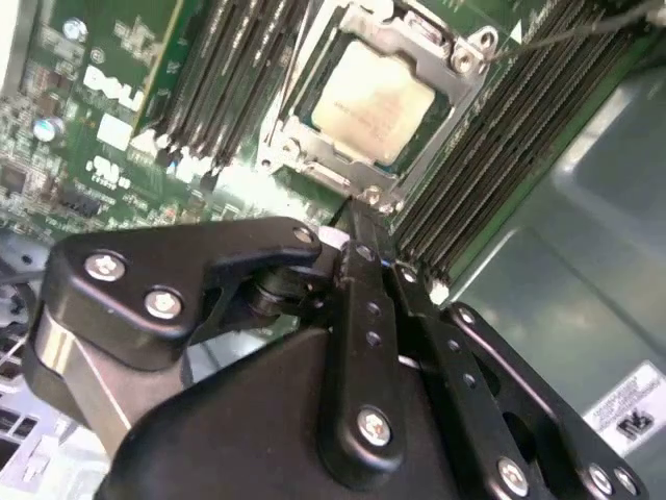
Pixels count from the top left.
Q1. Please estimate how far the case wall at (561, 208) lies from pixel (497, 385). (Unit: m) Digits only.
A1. 0.112

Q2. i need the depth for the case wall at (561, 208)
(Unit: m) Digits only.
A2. 0.185

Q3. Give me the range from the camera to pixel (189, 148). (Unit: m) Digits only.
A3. 0.184

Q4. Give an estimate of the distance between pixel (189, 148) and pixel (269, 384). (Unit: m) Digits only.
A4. 0.142

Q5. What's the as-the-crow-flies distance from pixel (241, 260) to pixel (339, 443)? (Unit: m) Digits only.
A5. 0.048

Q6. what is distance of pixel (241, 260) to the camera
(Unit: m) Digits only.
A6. 0.095

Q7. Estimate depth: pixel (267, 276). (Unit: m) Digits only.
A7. 0.110

